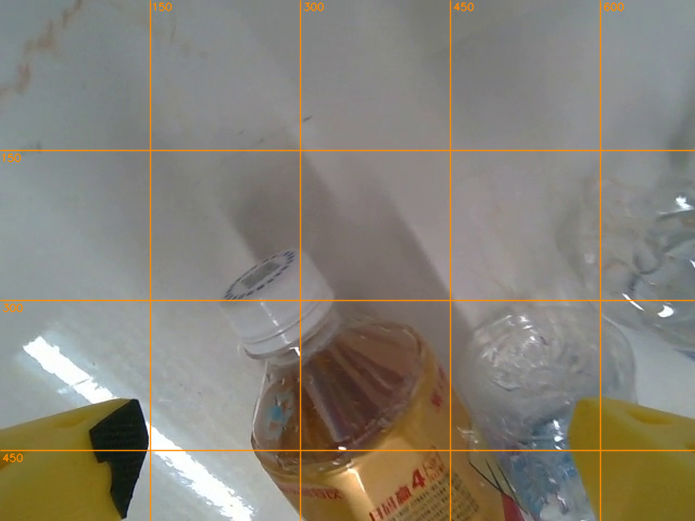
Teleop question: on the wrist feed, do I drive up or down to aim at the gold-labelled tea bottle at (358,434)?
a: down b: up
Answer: a
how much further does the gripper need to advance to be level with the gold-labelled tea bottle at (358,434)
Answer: 14 millimeters.
